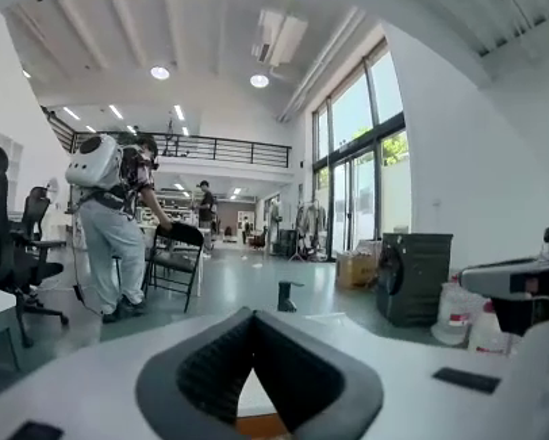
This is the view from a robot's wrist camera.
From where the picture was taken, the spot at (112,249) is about 1231 millimeters away.
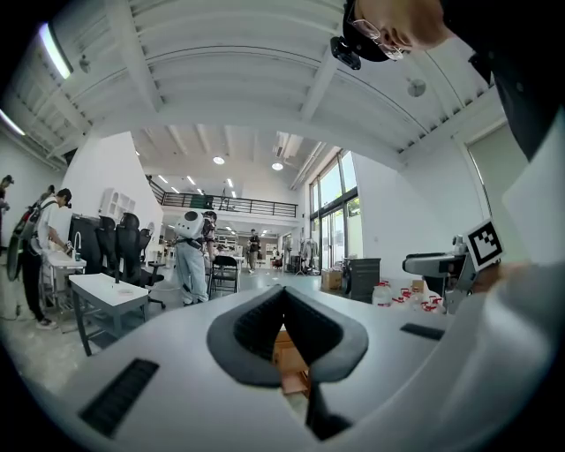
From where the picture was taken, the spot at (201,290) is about 1618 millimeters away.
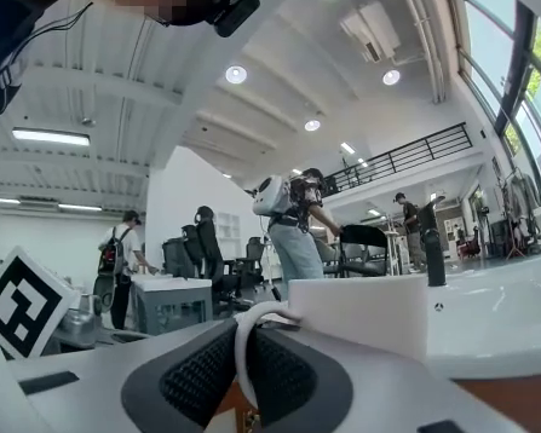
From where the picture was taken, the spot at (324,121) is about 6517 millimeters away.
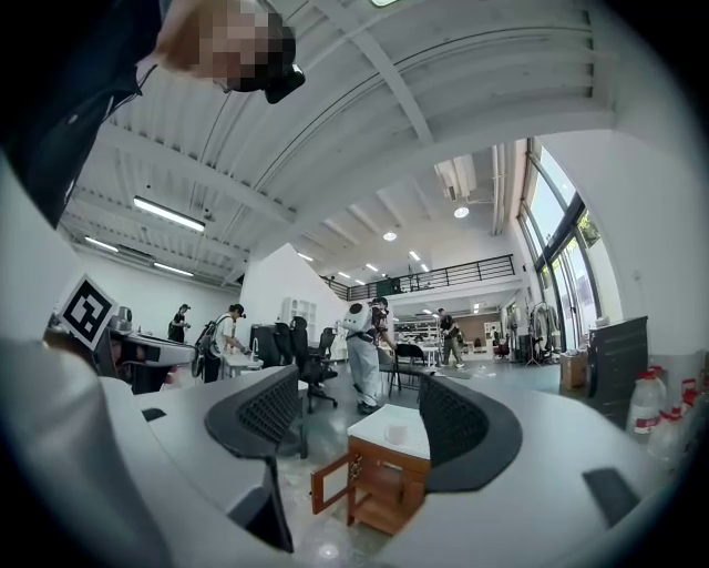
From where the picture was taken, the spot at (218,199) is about 1599 millimeters away.
